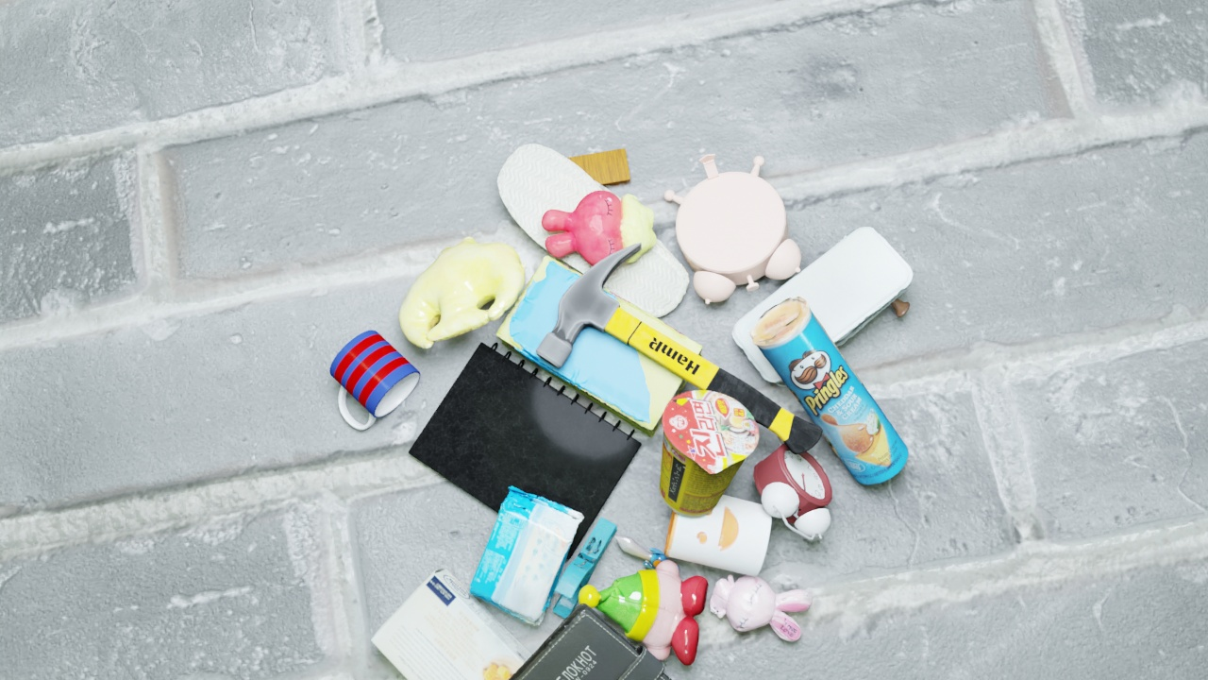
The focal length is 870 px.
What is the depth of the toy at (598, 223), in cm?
101.6
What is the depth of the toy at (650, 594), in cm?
96.2
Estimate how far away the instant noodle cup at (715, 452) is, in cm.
91.9
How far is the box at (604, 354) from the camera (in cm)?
102.8
